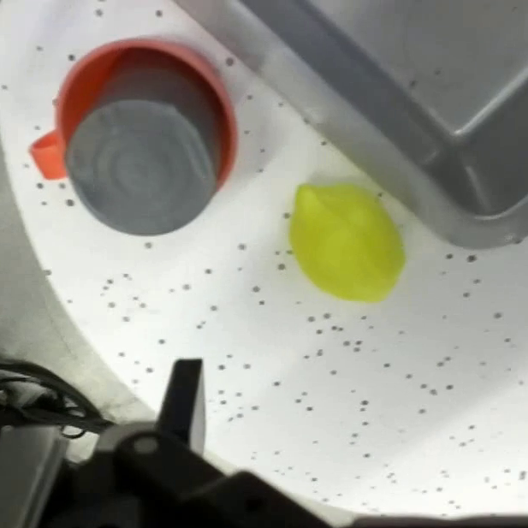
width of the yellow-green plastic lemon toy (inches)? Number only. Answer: 1.7
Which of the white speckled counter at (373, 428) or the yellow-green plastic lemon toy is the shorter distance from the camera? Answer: yellow-green plastic lemon toy
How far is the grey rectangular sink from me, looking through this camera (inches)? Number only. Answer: 8.8
